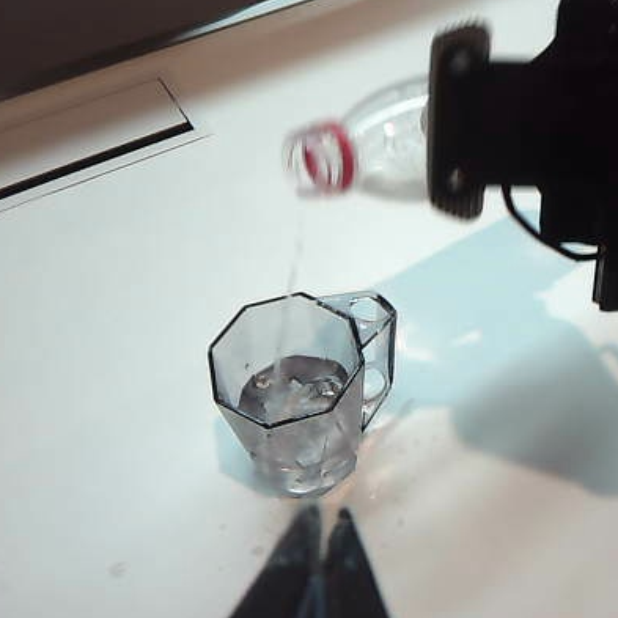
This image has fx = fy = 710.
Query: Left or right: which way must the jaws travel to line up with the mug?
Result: left
